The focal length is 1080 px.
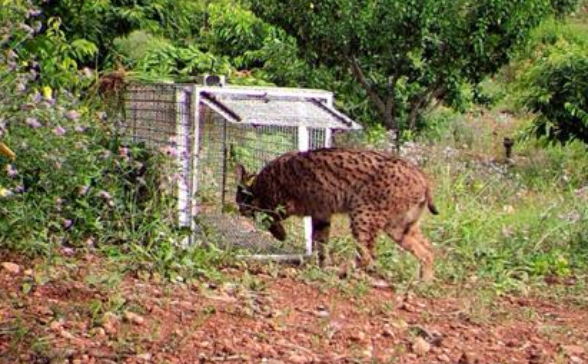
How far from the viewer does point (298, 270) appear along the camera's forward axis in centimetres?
724

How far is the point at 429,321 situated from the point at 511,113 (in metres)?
16.6

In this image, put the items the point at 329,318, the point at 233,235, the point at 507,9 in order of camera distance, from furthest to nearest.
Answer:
the point at 507,9
the point at 233,235
the point at 329,318

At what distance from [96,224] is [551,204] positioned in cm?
487

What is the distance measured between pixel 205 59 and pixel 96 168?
4498 mm

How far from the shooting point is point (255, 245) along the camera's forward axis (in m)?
7.77

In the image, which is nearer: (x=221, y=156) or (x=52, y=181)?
(x=52, y=181)

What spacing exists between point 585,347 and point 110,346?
2692 mm

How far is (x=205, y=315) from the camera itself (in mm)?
5427

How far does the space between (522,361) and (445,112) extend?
13074mm

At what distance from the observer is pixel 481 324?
6.22 metres

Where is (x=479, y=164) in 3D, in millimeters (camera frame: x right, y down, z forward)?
(2285, -221, 13384)

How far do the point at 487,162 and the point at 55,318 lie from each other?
10065 mm

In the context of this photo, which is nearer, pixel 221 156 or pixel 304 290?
pixel 304 290

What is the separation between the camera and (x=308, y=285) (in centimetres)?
672

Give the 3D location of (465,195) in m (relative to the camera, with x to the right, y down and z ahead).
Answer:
(1.69, 0.13, 10.71)

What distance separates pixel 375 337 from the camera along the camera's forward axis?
18.4 ft

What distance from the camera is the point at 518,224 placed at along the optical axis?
9.34 meters

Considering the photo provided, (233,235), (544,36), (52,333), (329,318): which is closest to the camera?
(52,333)

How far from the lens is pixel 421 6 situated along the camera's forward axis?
13288 mm

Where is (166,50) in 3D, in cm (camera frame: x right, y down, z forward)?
(-131, -135, 1108)

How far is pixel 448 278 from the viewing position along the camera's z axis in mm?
7627

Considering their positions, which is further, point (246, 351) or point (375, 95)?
point (375, 95)
